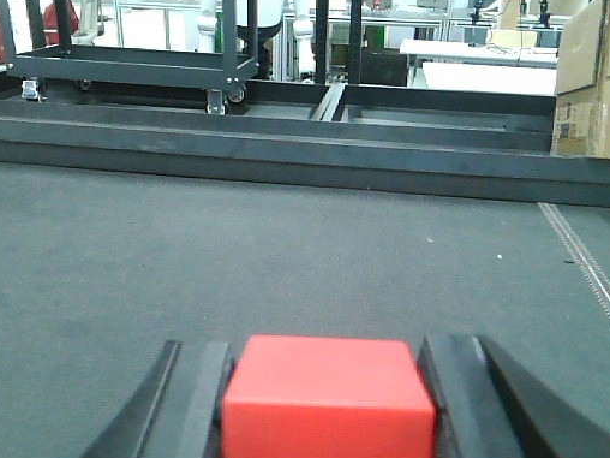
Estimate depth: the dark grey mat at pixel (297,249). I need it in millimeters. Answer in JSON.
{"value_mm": 789}
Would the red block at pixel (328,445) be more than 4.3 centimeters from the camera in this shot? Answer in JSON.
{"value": true}
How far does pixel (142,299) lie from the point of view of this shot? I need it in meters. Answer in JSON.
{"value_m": 0.672}
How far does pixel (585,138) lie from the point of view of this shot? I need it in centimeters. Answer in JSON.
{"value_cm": 91.8}
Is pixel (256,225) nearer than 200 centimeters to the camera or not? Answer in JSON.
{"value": true}
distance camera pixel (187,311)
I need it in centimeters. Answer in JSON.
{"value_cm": 65.2}
